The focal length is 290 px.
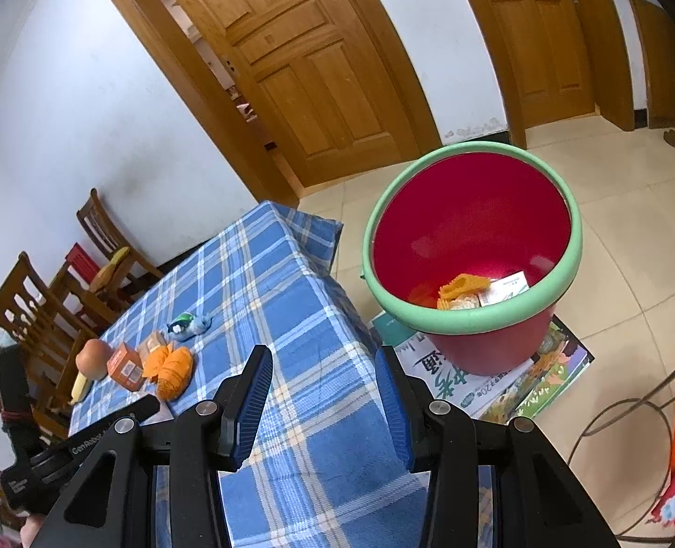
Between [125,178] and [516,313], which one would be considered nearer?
[516,313]

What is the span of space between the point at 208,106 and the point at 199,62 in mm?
303

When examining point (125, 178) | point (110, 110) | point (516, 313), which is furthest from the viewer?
point (125, 178)

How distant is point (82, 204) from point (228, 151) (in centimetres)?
132.4

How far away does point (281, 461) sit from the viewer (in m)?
0.165

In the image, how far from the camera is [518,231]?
362mm

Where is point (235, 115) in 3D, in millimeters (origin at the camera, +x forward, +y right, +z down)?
(1276, -524, -831)

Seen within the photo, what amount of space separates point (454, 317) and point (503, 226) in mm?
258

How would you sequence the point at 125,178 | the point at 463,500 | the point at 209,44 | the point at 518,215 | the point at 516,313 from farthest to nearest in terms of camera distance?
the point at 125,178 > the point at 209,44 > the point at 518,215 > the point at 516,313 > the point at 463,500

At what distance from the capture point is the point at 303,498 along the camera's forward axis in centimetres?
14.0

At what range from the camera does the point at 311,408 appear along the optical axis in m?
0.186

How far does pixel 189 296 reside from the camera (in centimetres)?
38.3

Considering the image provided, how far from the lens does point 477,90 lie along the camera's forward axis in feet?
3.173

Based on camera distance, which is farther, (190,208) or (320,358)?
(190,208)

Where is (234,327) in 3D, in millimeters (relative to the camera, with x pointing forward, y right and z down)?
(285, -107, 56)

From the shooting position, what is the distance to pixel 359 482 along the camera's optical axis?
13.6cm

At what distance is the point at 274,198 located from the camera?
1.495 meters

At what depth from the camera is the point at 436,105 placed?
1049mm

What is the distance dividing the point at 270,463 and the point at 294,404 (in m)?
0.049

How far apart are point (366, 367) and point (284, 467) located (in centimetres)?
9.1

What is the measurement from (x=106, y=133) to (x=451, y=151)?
70.48 inches

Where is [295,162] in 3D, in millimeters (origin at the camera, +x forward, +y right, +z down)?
(1681, -258, -689)

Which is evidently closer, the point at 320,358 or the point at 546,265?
the point at 320,358
